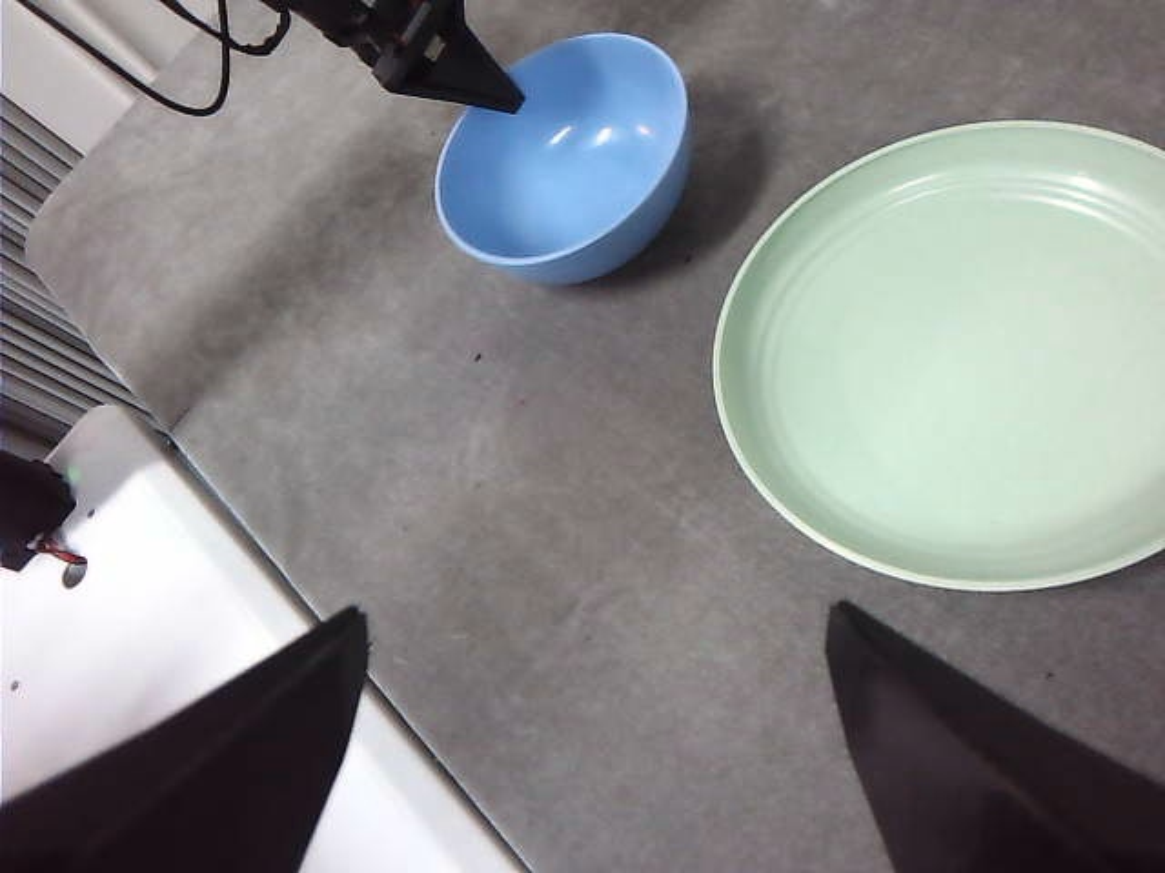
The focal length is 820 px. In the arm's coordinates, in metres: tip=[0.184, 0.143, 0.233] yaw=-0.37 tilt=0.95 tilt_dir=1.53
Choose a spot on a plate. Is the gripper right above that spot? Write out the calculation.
Plate: pixel (956, 348)
Going straight down, the gripper lands at: (842, 786)
Error right in the image: about 0.070 m
Error up in the image: about 0.162 m
Image right, in the arm's axes = (cos(yaw), sin(yaw)) = (cos(-0.37), sin(-0.37)) = (0.932, -0.362)
Image up, in the arm's axes = (-sin(yaw), cos(yaw)) = (0.362, 0.932)
Move = error right * image right + error up * image up = 0.070 * (0.932, -0.362) + 0.162 * (0.362, 0.932) = (0.124, 0.126) m
Goal = tip + move = (0.184, 0.143) + (0.124, 0.126) = (0.308, 0.269) m
Length of the move = sqrt(0.124^2 + 0.126^2) = 0.177 m
Lined up (within 0.02 m)? 0.177 >= 0.02, so no
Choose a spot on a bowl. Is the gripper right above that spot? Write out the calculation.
Bowl: pixel (567, 153)
Going straight down, the gripper lands at: (842, 786)
Error right in the image: about -0.100 m
Error up in the image: about 0.326 m
Image right, in the arm's axes = (cos(yaw), sin(yaw)) = (cos(-0.37), sin(-0.37)) = (0.932, -0.362)
Image up, in the arm's axes = (-sin(yaw), cos(yaw)) = (0.362, 0.932)
Move = error right * image right + error up * image up = -0.100 * (0.932, -0.362) + 0.326 * (0.362, 0.932) = (0.025, 0.340) m
Goal = tip + move = (0.184, 0.143) + (0.025, 0.340) = (0.209, 0.483) m
Length of the move = sqrt(0.025^2 + 0.340^2) = 0.341 m
Lined up (within 0.02 m)? 0.341 >= 0.02, so no
